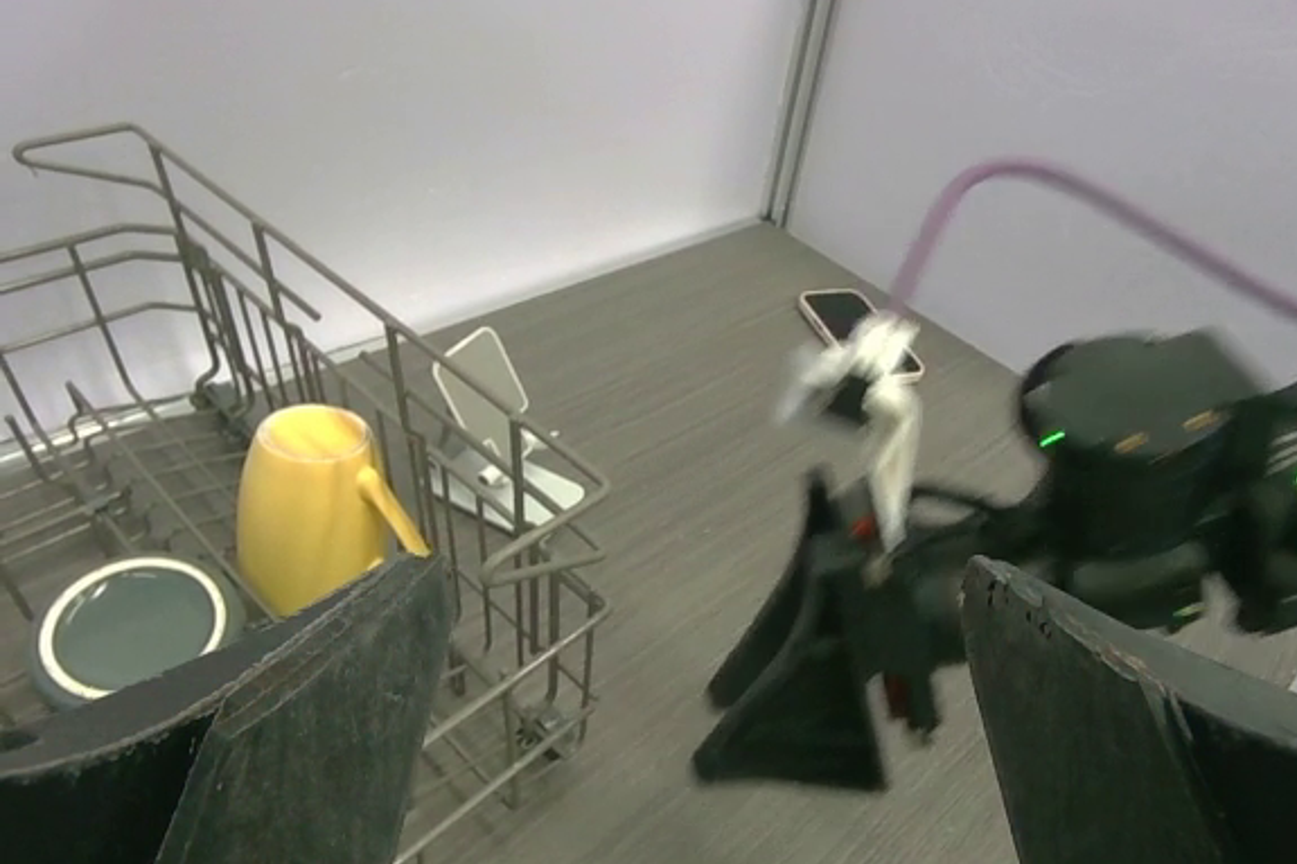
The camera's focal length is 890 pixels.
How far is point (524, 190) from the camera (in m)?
0.825
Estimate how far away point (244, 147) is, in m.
0.623
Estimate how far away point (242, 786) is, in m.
0.084
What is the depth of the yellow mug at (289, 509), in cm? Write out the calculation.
Actual size ≈ 8.4 cm
Endpoints: (237, 532), (380, 470)
Size in the image = √((380 − 237)² + (532 − 470)²) = 156 px
Distance = focal length × actual size / size in the image = 890 × 8.4 / 156 = 47.9 cm
